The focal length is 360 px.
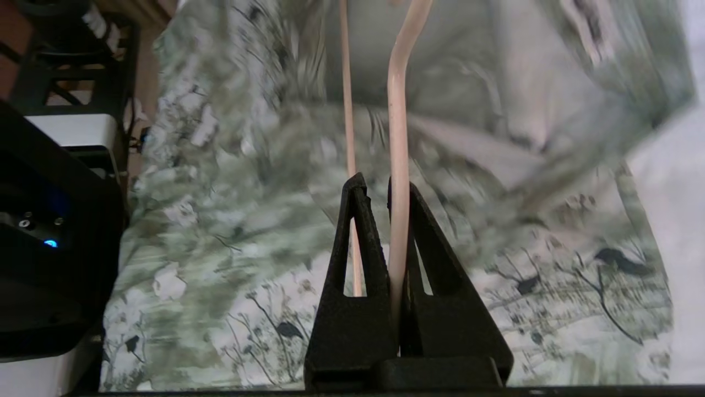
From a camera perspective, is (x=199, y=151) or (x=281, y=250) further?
(x=199, y=151)

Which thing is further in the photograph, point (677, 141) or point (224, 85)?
point (224, 85)

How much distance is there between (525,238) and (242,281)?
0.246 metres

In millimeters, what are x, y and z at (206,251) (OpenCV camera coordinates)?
(-148, 50, 360)

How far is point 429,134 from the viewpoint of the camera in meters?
0.327

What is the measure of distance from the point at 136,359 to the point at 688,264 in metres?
0.451

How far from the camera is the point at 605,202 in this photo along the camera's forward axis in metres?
0.277

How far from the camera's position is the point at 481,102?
0.329 metres

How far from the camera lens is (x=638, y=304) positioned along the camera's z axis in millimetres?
236

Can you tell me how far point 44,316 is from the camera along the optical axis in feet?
1.227

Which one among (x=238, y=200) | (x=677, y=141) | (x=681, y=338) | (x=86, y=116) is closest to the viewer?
(x=681, y=338)

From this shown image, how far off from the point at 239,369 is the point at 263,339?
29 mm

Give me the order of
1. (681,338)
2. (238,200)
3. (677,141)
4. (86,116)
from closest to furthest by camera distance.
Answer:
1. (681,338)
2. (677,141)
3. (238,200)
4. (86,116)

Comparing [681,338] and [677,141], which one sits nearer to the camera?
[681,338]

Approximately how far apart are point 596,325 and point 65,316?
1.614 feet

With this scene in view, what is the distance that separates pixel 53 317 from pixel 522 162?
491 mm

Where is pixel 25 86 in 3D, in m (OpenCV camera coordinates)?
(-0.477, -0.166, 0.516)

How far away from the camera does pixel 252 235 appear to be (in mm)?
350

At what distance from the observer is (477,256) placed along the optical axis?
27.7 cm

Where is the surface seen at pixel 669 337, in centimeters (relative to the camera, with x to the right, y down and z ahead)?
(20.0, 8.6, 22.6)

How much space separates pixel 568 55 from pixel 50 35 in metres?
0.660

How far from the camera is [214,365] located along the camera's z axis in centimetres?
30.3

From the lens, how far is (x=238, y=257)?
34.5cm
